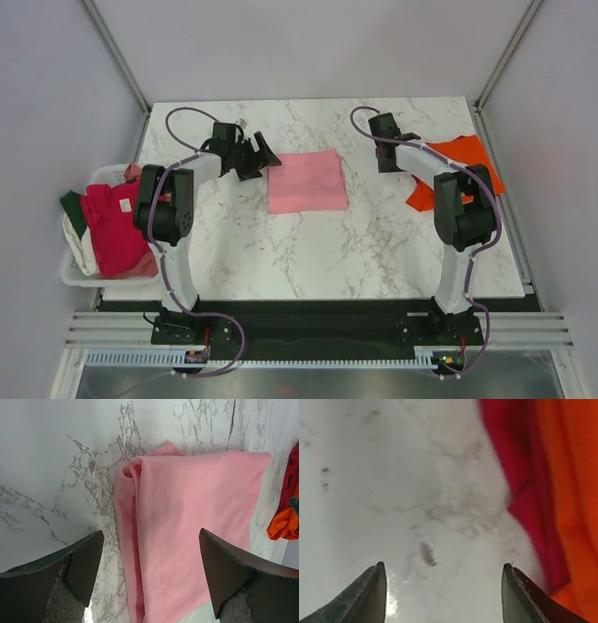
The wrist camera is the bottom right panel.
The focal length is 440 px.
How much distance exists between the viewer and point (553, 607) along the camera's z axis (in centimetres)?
10.5

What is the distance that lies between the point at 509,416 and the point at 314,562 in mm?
101

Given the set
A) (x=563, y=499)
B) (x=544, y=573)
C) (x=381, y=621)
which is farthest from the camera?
(x=544, y=573)

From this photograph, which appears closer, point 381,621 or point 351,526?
point 381,621

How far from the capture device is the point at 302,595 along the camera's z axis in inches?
7.10

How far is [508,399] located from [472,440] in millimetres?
23

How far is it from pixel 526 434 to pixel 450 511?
0.155 ft

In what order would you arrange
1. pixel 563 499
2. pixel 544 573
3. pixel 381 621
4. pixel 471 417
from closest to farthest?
pixel 381 621, pixel 563 499, pixel 471 417, pixel 544 573

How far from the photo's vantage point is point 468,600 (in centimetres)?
20.7

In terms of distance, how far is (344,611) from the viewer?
10.4 centimetres

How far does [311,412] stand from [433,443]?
0.050 meters

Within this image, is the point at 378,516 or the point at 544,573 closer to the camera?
the point at 378,516

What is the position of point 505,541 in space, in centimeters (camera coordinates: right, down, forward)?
(2.7, 1.4, 20.7)

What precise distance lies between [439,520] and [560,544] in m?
0.053

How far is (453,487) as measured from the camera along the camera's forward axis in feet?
0.634

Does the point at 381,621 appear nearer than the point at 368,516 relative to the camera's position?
Yes

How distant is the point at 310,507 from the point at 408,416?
5.4 centimetres

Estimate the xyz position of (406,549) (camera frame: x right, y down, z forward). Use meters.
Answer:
(-0.018, 0.017, 0.192)

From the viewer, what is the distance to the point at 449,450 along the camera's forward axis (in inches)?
7.45

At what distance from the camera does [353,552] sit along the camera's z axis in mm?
184

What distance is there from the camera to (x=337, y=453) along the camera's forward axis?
0.571 ft

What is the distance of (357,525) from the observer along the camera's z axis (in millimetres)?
182

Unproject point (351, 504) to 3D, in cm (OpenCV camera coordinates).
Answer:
(-4.0, -0.3, 18.0)
